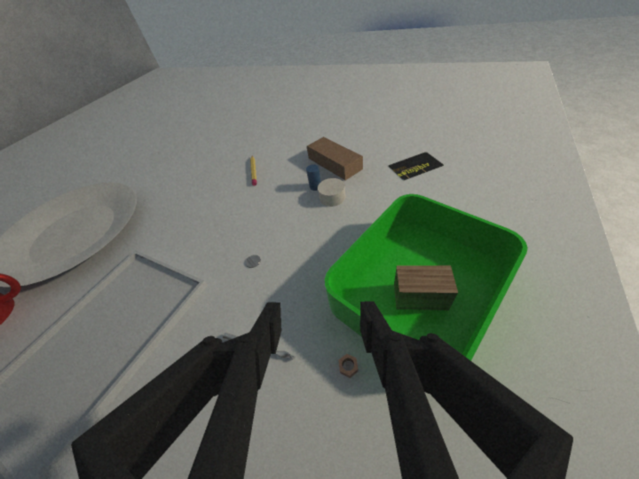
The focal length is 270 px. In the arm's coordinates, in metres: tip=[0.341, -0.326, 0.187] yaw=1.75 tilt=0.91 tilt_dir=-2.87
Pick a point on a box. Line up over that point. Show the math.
Box: pixel (335, 158)
Spot straight below the gripper: (341, 387)
Gap right in the image: about 0.014 m (measured parallel to the ground, though from here the point appears left of the landing spot)
Gap up in the image: about 0.376 m
Image right, in the arm's axes = (cos(yaw), sin(yaw)) = (cos(1.75), sin(1.75)) = (-0.178, 0.984)
Image up, in the arm's axes = (-sin(yaw), cos(yaw)) = (-0.984, -0.178)
Move = gap right * image right + gap up * image up = 0.014 * (-0.178, 0.984) + 0.376 * (-0.984, -0.178) = (-0.372, -0.053) m
Target = tip + move = (0.341, -0.326) + (-0.372, -0.053) = (-0.031, -0.379) m
Distance to move = sqrt((-0.372)^2 + (-0.053)^2) = 0.376 m
Lined up already (within 0.02 m)? 0.376 >= 0.02, so no
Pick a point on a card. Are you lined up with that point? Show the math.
Card: pixel (415, 166)
Spot straight below the gripper: (341, 387)
Gap right in the image: about 0.162 m
Gap up in the image: about 0.364 m
Image right, in the arm's axes = (cos(yaw), sin(yaw)) = (cos(1.75), sin(1.75)) = (-0.178, 0.984)
Image up, in the arm's axes = (-sin(yaw), cos(yaw)) = (-0.984, -0.178)
Move = gap right * image right + gap up * image up = 0.162 * (-0.178, 0.984) + 0.364 * (-0.984, -0.178) = (-0.387, 0.095) m
Target = tip + move = (0.341, -0.326) + (-0.387, 0.095) = (-0.046, -0.231) m
Distance to move = sqrt((-0.387)^2 + 0.095^2) = 0.398 m
Lined up (within 0.02 m)? 0.398 >= 0.02, so no
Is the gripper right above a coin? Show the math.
Coin: pixel (253, 261)
Spot straight below the gripper: (341, 387)
Gap right in the image: about -0.122 m
Gap up in the image: about 0.175 m
Image right, in the arm's axes = (cos(yaw), sin(yaw)) = (cos(1.75), sin(1.75)) = (-0.178, 0.984)
Image up, in the arm's axes = (-sin(yaw), cos(yaw)) = (-0.984, -0.178)
Move = gap right * image right + gap up * image up = -0.122 * (-0.178, 0.984) + 0.175 * (-0.984, -0.178) = (-0.150, -0.151) m
Target = tip + move = (0.341, -0.326) + (-0.150, -0.151) = (0.191, -0.477) m
Distance to move = sqrt((-0.150)^2 + (-0.151)^2) = 0.213 m
Lined up (within 0.02 m)? 0.213 >= 0.02, so no
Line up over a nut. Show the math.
Nut: pixel (351, 359)
Spot straight below the gripper: (341, 387)
Gap right in the image: about 0.012 m
Gap up in the image: about 0.025 m
Image right, in the arm's axes = (cos(yaw), sin(yaw)) = (cos(1.75), sin(1.75)) = (-0.178, 0.984)
Image up, in the arm's axes = (-sin(yaw), cos(yaw)) = (-0.984, -0.178)
Move = gap right * image right + gap up * image up = 0.012 * (-0.178, 0.984) + 0.025 * (-0.984, -0.178) = (-0.027, 0.007) m
Target = tip + move = (0.341, -0.326) + (-0.027, 0.007) = (0.314, -0.319) m
Distance to move = sqrt((-0.027)^2 + 0.007^2) = 0.028 m
Lined up already (within 0.02 m)? 0.028 >= 0.02, so no
